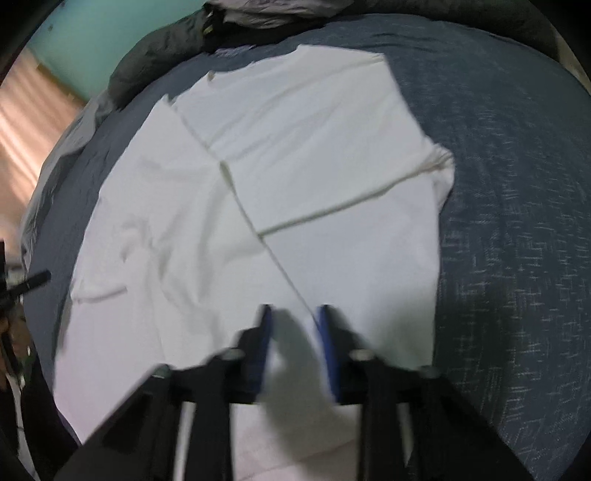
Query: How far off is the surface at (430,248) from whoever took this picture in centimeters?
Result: Around 10 centimetres.
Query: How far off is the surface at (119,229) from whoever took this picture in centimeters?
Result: Around 20 centimetres.
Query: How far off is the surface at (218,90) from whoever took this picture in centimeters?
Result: Around 26 centimetres.
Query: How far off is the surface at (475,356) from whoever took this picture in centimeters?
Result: Around 8 centimetres.
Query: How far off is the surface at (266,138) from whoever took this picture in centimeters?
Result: Around 17 centimetres.
